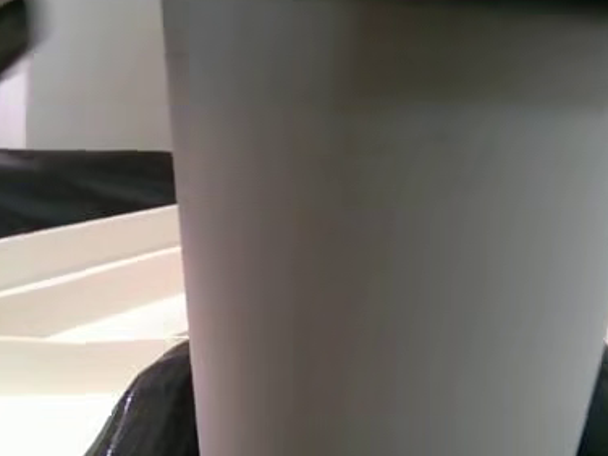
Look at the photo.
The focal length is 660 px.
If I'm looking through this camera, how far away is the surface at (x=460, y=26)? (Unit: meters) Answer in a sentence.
The surface at (x=460, y=26) lies at roughly 0.046m from the camera.
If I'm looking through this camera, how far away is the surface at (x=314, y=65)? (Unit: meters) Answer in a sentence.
The surface at (x=314, y=65) lies at roughly 0.048m from the camera.
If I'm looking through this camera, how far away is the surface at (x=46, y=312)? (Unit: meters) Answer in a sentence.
The surface at (x=46, y=312) lies at roughly 0.307m from the camera.
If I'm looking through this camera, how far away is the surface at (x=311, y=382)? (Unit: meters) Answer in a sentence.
The surface at (x=311, y=382) lies at roughly 0.051m from the camera.
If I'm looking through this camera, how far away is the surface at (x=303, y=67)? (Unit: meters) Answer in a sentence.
The surface at (x=303, y=67) lies at roughly 0.048m from the camera.
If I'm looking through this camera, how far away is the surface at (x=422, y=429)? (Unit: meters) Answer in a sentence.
The surface at (x=422, y=429) lies at roughly 0.051m from the camera.
